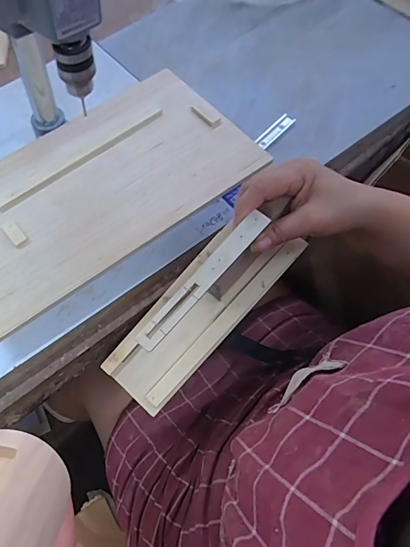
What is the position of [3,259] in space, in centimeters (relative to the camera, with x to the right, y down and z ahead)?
(-22.3, -1.4, 38.5)

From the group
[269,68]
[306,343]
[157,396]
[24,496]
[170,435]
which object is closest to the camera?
[24,496]

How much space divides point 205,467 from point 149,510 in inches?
3.82

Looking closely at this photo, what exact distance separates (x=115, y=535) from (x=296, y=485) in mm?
385

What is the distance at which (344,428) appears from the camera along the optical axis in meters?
0.214

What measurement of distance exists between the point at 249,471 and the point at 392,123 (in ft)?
1.731

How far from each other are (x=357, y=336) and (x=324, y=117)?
363 millimetres

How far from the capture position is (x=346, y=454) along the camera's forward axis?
7.89 inches

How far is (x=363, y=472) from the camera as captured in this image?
0.609 feet

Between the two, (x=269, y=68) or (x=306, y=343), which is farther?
(x=269, y=68)

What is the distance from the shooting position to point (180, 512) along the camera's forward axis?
1.244 feet

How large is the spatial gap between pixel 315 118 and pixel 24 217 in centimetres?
40.4

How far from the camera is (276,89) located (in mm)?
593

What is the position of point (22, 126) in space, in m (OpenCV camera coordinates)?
(-0.266, -0.211, 0.527)

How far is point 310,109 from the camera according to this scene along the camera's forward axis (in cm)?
56.0

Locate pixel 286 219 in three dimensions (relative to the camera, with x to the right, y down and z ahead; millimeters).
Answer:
(63, -42, 336)

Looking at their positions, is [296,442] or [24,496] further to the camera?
[296,442]

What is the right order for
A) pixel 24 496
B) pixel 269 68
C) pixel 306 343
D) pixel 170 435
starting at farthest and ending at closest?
1. pixel 269 68
2. pixel 306 343
3. pixel 170 435
4. pixel 24 496

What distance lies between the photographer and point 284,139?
0.545 metres

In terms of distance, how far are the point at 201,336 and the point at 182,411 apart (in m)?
0.158

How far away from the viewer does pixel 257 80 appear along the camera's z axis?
606 mm

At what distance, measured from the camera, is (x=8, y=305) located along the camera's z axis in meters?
0.364

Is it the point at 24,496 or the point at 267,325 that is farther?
the point at 267,325
